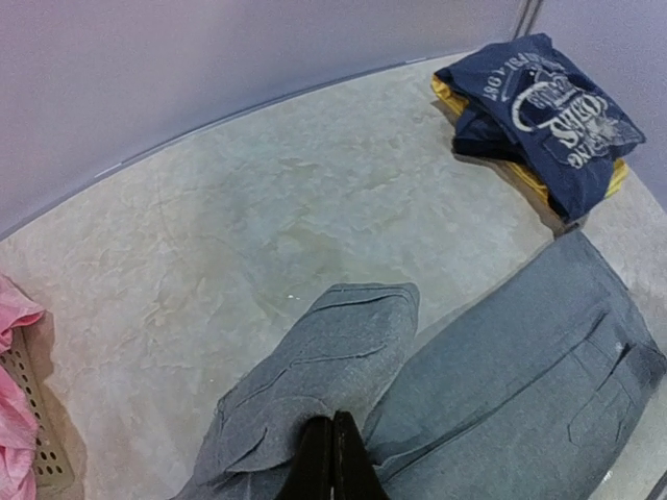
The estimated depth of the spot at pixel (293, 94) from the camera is 48.1 centimeters.
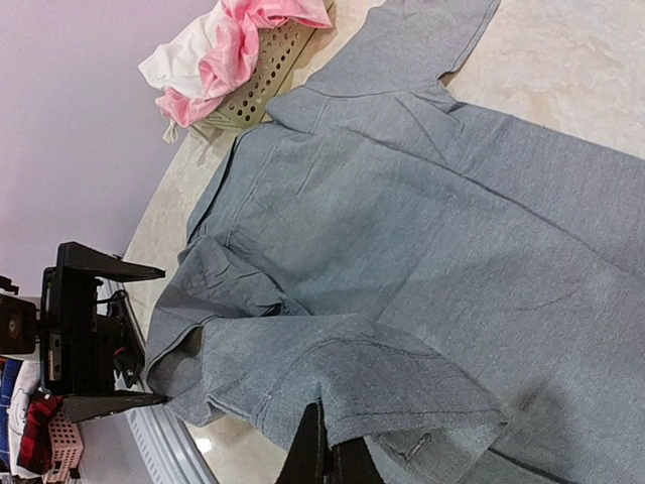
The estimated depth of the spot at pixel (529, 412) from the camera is 17.6 centimeters.
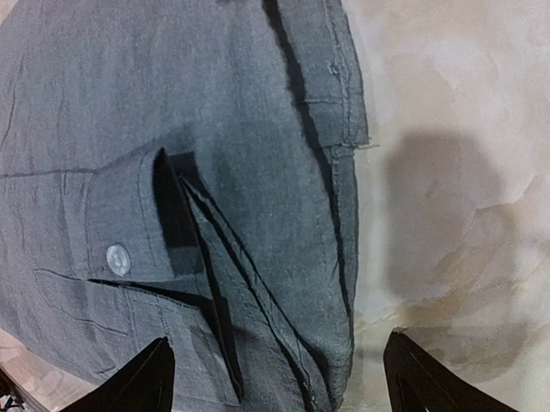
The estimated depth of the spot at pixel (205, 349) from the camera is 11.1 centimeters.
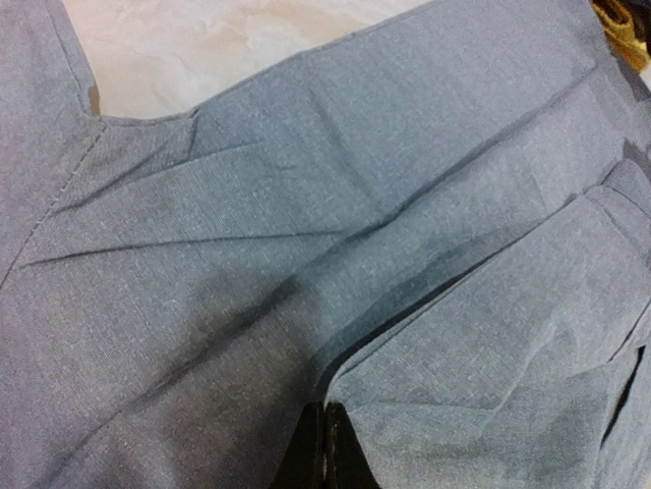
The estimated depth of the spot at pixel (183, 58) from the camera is 11.5 centimeters.
